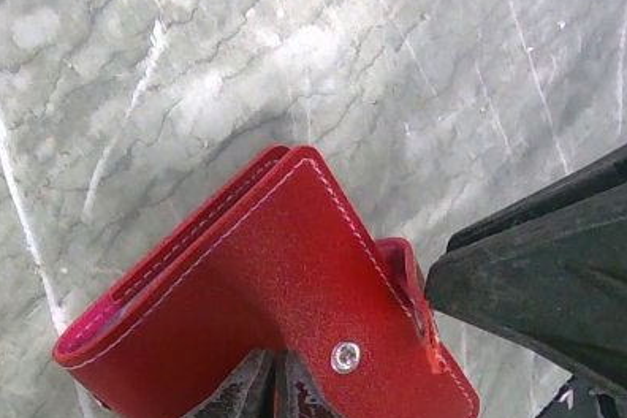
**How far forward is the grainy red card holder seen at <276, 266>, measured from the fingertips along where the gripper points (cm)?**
1.7 centimeters

